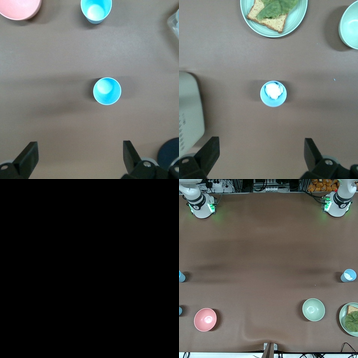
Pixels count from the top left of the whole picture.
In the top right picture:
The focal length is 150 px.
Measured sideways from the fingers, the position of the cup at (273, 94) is 1.9 centimeters right.
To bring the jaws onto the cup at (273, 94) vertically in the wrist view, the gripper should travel 2.5 centimeters up.
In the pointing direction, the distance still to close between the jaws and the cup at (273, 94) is 31.1 centimeters.
